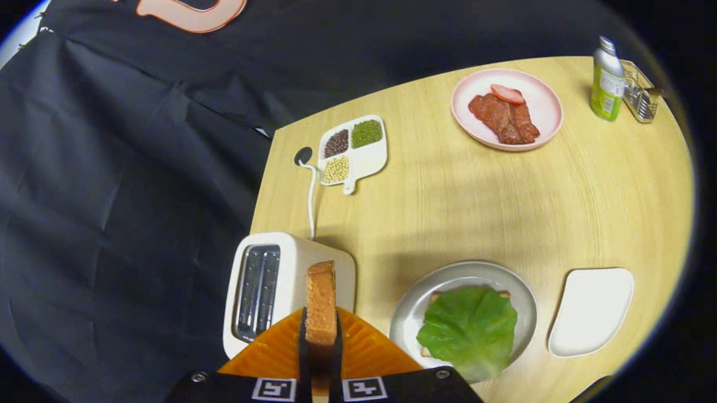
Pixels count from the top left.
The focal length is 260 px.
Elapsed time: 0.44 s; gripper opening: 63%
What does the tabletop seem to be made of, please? Light-coloured wood
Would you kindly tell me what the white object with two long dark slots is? It is a toaster.
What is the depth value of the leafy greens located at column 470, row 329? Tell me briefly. Close to 255 mm.
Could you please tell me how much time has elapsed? 0.44 s
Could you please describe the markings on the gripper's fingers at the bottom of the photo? They have square black-and-white patterns that look like fiducial markers.
